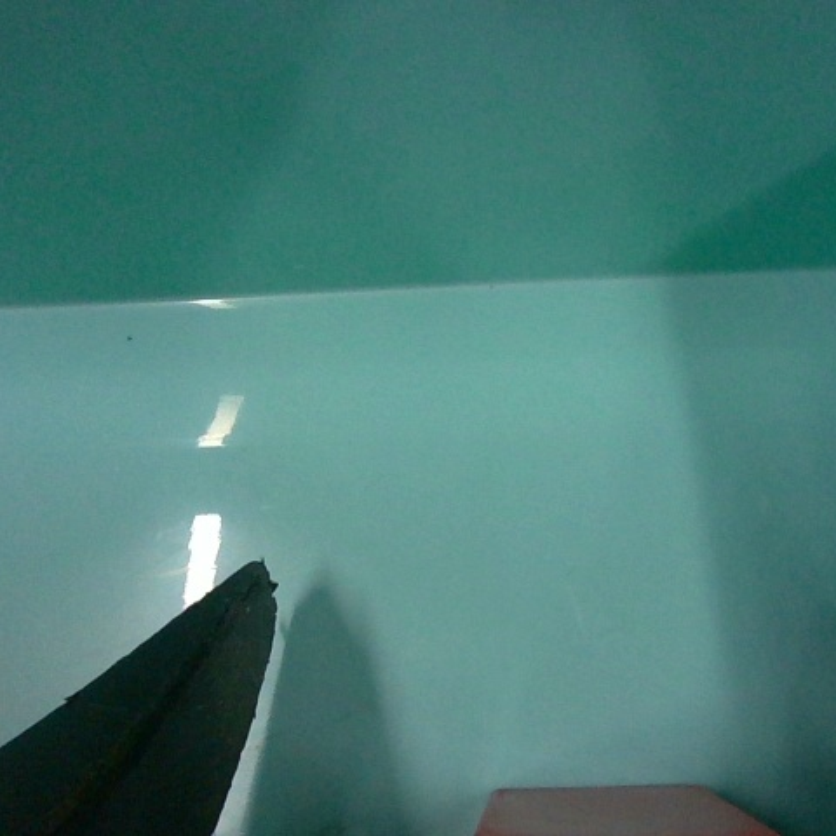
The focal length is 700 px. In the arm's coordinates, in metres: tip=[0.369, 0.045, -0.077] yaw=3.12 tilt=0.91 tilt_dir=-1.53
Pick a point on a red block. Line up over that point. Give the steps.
Red block: pixel (610, 809)
Where the gripper would land: (560, 598)
Gap right in the image ≈ 0.006 m
Gap up in the image ≈ -0.028 m
Image right, in the arm's axes = (cos(yaw), sin(yaw)) = (cos(3.12), sin(3.12)) = (-1.000, 0.022)
Image up, in the arm's axes = (-sin(yaw), cos(yaw)) = (-0.022, -1.000)
Move = gap right × image right + gap up × image up = 0.006 × (-1.000, 0.022) + (-0.028) × (-0.022, -1.000) = (-0.005, 0.028) m
Target = tip + move = (0.369, 0.045) + (-0.005, 0.028) = (0.364, 0.073) m
Distance to move = √((-0.005)² + 0.028²) = 0.028 m
Lined up before the move (within 0.02 m)? 0.028 ≥ 0.02, so no
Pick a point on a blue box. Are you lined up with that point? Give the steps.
Blue box: pixel (488, 157)
Where the gripper would land: (560, 598)
Gap right in the image ≈ -0.009 m
Gap up in the image ≈ 0.056 m
Image right, in the arm's axes = (cos(yaw), sin(yaw)) = (cos(3.12), sin(3.12)) = (-1.000, 0.022)
Image up, in the arm's axes = (-sin(yaw), cos(yaw)) = (-0.022, -1.000)
Move = gap right × image right + gap up × image up = -0.009 × (-1.000, 0.022) + 0.056 × (-0.022, -1.000) = (0.008, -0.056) m
Target = tip + move = (0.369, 0.045) + (0.008, -0.056) = (0.377, -0.011) m
Distance to move = √(0.008² + (-0.056)²) = 0.057 m
Lined up (within 0.02 m)? 0.057 ≥ 0.02, so no
